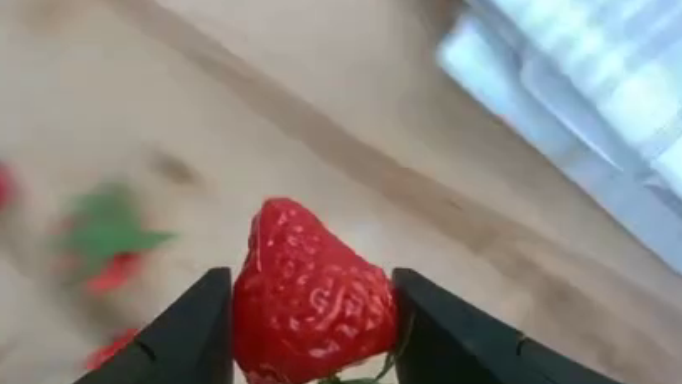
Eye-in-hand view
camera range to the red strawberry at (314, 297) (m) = 0.093
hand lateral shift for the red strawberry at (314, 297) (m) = left 0.003
